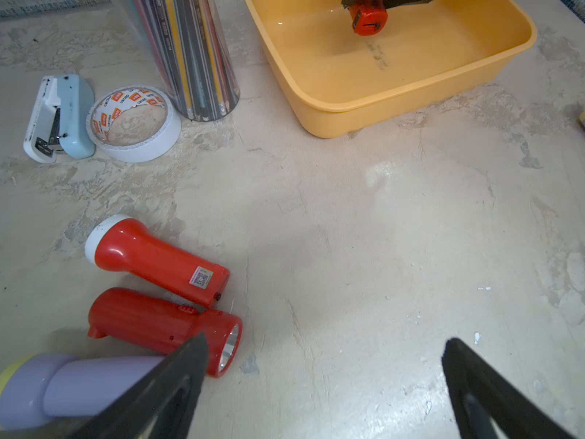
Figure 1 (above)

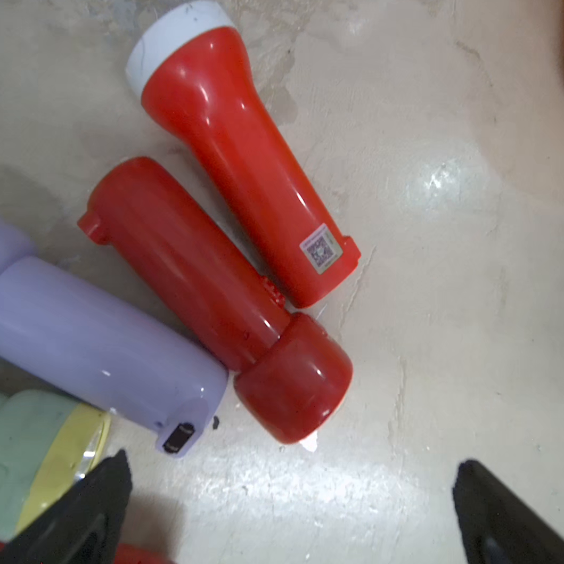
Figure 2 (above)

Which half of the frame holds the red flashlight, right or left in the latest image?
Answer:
left
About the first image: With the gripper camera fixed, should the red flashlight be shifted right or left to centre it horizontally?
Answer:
right
